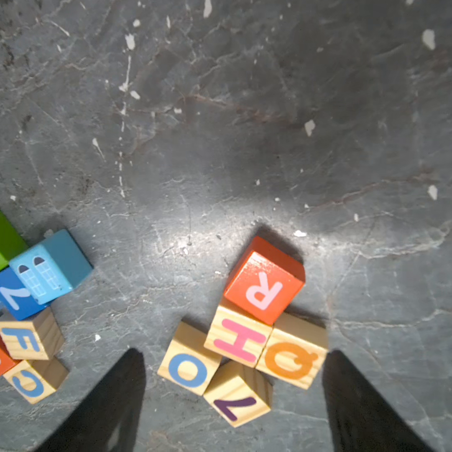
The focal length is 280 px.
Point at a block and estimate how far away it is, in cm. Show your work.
Pixel: (190, 363)
Edges: (178, 384), (205, 333)
Apparent size = sqrt((205 - 178)^2 + (384 - 333)^2) = 58 px
Actual size ≈ 3.3 cm
Distance from the camera = focal length * actual size / apparent size = 280 * 3.3 / 58 = 15.9 cm
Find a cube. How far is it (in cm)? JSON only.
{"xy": [53, 268], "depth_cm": 14.9}
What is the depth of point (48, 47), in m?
0.130
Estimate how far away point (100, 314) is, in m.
0.181
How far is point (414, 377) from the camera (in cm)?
15.7
